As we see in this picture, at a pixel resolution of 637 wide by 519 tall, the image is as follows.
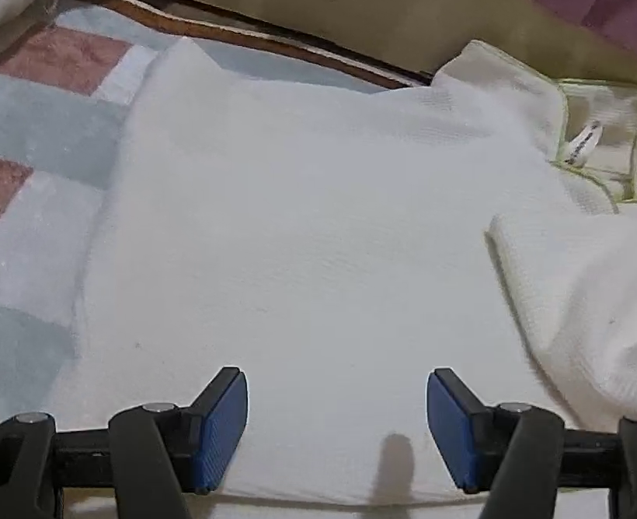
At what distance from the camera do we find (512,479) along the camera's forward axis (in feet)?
0.258

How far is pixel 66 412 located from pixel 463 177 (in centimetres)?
23.5

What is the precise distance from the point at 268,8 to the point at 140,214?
0.788 feet

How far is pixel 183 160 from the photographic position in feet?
0.795

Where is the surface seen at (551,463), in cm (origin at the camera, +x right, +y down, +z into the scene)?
(3.7, 3.2, 8.3)

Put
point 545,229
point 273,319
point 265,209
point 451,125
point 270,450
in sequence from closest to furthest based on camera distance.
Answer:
1. point 270,450
2. point 273,319
3. point 265,209
4. point 545,229
5. point 451,125

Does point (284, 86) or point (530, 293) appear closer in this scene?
point (530, 293)

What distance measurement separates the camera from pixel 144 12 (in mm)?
358

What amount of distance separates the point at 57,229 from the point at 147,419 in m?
0.142

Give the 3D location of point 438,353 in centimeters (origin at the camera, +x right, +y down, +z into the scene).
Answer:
(4.7, 3.7, 22.1)

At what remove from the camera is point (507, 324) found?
0.808 ft

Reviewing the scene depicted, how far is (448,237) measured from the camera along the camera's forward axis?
27.2 centimetres

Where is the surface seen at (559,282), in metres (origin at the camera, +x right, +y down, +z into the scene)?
(0.115, 0.011, 0.259)

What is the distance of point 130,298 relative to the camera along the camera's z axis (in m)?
0.192

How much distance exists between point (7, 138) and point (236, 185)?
115 millimetres

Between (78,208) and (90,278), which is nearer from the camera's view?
(90,278)

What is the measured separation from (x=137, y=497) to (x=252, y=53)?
0.329 meters

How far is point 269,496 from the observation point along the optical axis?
0.537ft

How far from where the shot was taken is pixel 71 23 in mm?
325

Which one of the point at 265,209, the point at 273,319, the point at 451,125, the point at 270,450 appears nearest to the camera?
the point at 270,450

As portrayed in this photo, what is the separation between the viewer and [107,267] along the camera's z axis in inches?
7.68

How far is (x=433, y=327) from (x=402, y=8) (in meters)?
0.251
